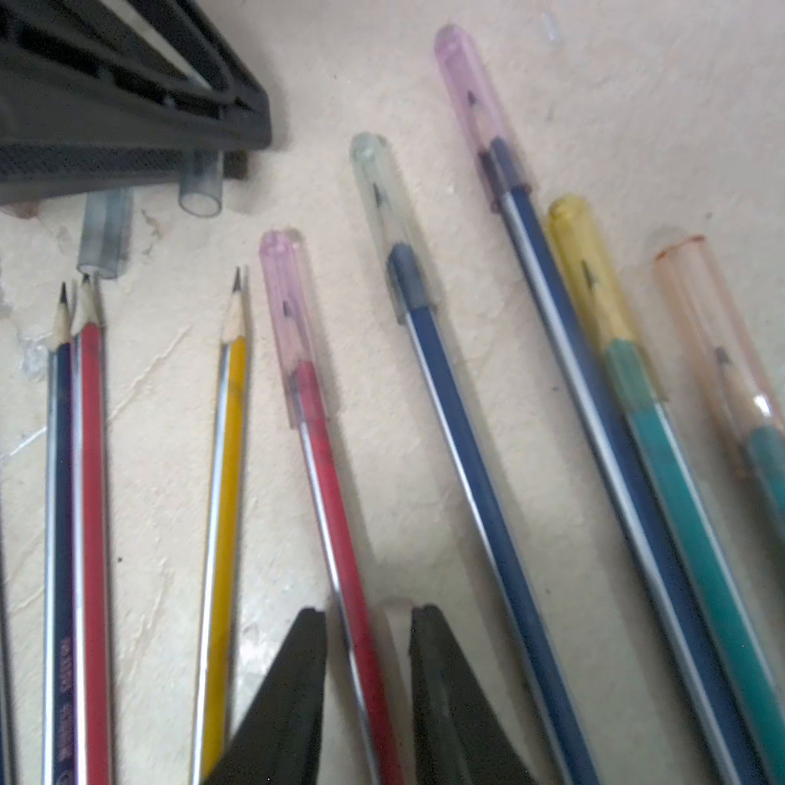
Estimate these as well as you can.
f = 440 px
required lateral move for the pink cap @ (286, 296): left
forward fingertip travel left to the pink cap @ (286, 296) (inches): 2
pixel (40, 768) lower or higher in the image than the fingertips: lower
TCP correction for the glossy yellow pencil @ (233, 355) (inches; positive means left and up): 1, 2
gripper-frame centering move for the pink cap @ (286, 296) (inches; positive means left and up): 1, 2
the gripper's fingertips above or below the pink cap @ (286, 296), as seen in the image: below
